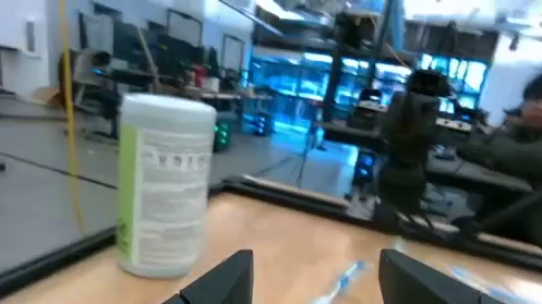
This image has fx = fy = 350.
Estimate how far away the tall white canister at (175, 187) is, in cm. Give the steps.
Physical size ≈ 10.0 cm
Edge pixels: (119, 182), (206, 191)
Size in pixels = √((206 - 119)² + (191 - 182)²) = 87 px
Depth = focal length · physical size / size in pixels = 350 · 10.0 / 87 = 40.2 cm
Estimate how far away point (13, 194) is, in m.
2.70
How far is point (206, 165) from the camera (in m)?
0.43
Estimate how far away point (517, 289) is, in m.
0.58
